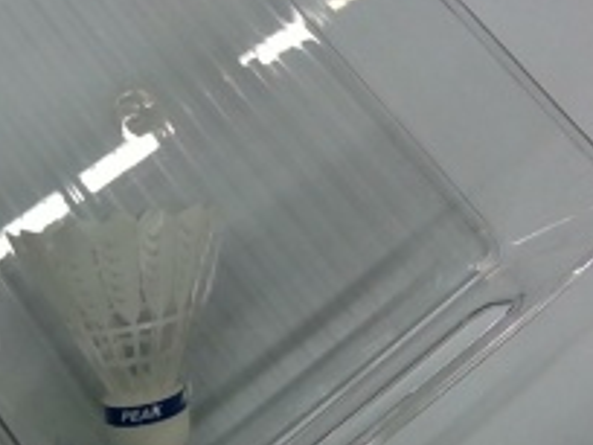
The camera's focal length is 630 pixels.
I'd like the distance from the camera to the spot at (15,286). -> 8.5 in
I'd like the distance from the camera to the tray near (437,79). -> 9.7 in
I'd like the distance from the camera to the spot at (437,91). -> 9.7 in
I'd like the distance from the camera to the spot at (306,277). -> 9.0 in
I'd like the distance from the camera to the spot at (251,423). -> 8.5 in
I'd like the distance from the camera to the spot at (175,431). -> 7.4 in
